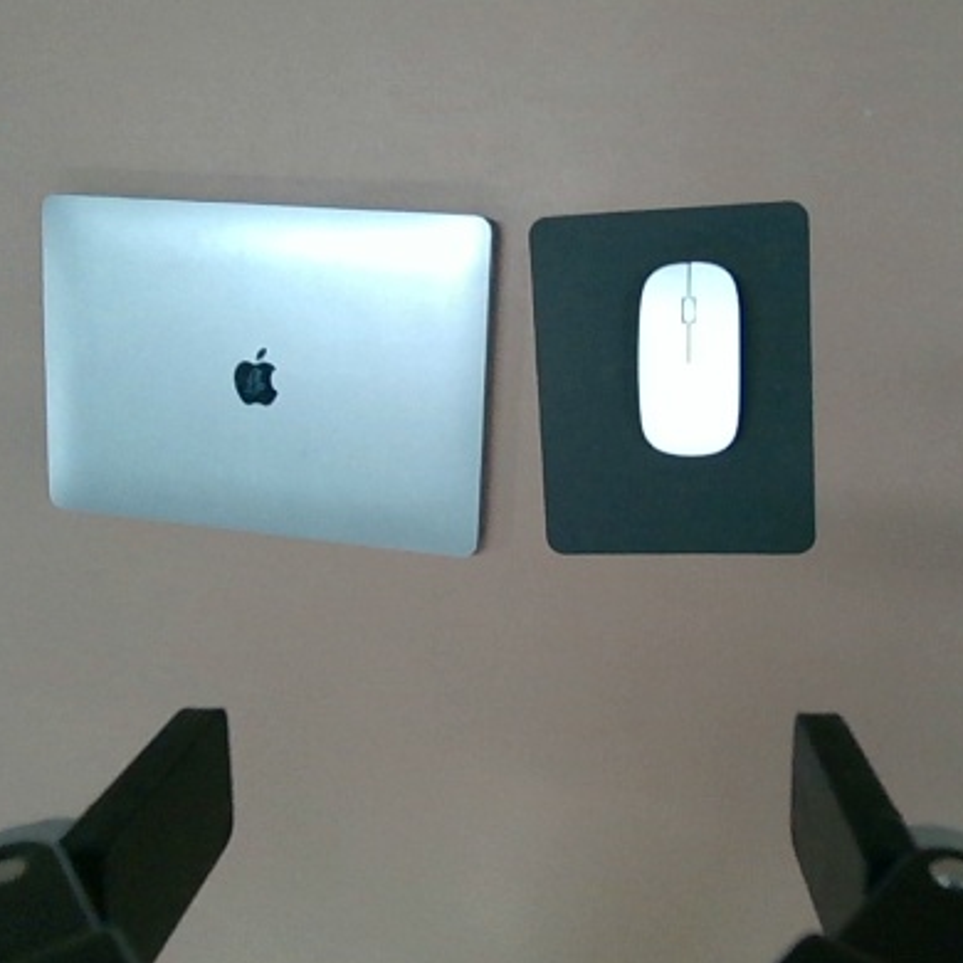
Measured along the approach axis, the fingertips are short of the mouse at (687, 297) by 39.9 cm.
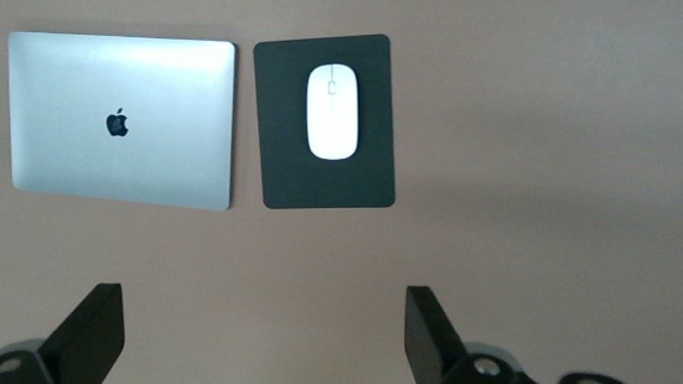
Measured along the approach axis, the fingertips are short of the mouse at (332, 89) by 40.9 cm.
